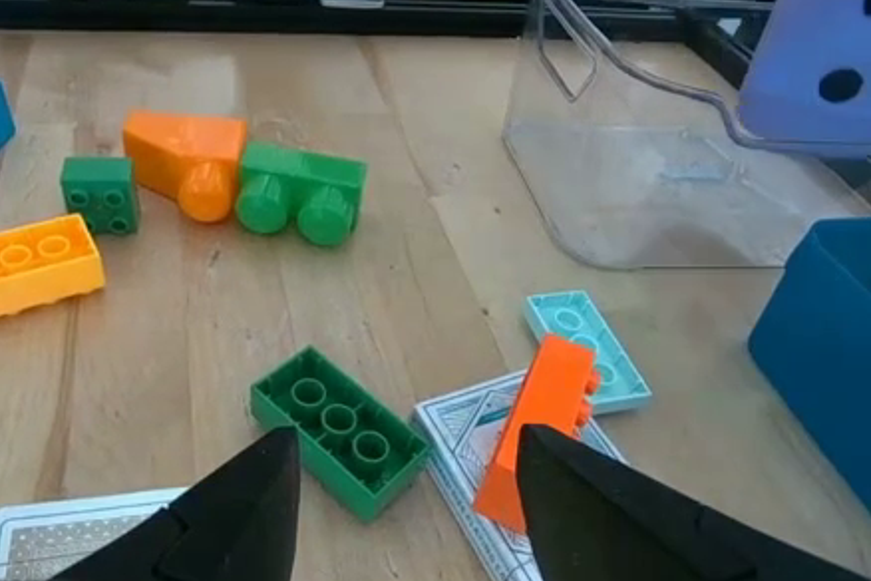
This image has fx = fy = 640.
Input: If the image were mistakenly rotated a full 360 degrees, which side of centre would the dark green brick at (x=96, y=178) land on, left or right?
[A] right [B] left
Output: B
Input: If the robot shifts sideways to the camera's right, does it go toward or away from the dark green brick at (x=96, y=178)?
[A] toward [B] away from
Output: B
